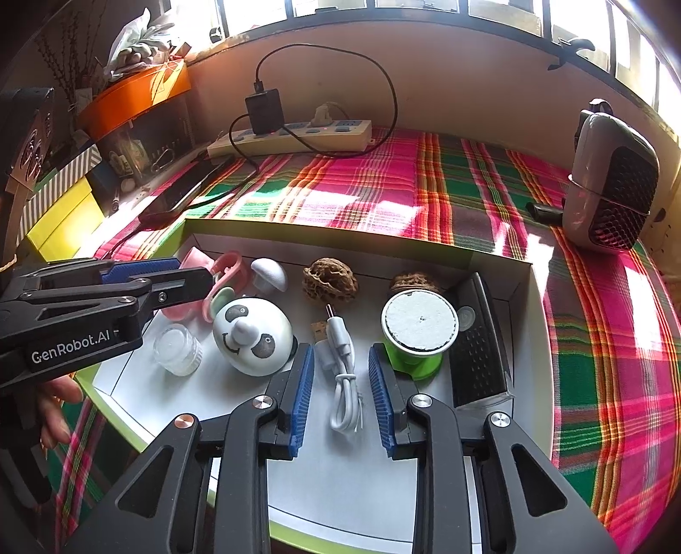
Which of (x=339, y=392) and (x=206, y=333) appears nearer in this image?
(x=339, y=392)

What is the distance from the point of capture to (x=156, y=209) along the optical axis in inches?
9.82

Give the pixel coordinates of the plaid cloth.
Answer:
[425,187]

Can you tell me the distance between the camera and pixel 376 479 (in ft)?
0.30

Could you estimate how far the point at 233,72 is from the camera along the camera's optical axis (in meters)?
0.34

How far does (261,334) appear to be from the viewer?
0.411ft

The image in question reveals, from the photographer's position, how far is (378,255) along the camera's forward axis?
148 millimetres

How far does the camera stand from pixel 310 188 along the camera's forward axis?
0.797 ft

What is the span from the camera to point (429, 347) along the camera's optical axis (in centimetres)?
9.9

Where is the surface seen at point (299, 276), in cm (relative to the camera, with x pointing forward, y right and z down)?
(17.0, -2.5, -0.6)

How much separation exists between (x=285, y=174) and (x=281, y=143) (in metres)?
0.09

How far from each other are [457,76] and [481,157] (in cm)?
14.0

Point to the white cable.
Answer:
(342,375)

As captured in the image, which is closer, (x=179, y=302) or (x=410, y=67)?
(x=179, y=302)

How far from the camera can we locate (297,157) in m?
0.31

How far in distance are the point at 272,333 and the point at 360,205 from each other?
13.8 centimetres

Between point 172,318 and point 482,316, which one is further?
point 172,318

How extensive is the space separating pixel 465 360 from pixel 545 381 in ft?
0.13

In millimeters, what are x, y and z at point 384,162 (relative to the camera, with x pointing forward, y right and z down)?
(279, 54, -144)
